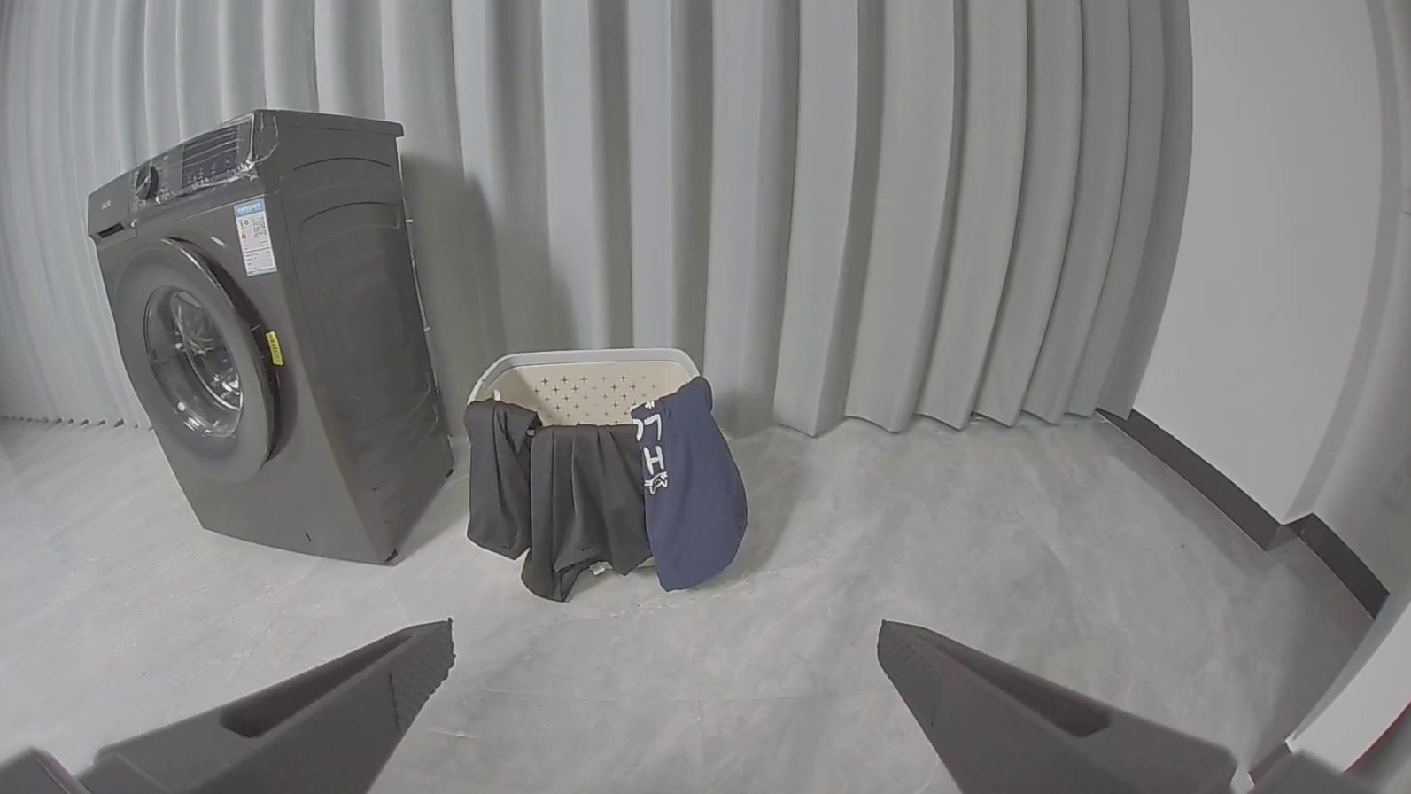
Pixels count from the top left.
**Test: the black garment at [585, 469] width greater than 10 in?
A) No
B) Yes**
A)

**How far from the camera would you say the black garment at [585, 469] is?
A) 47.1 in
B) 27.4 in**
B)

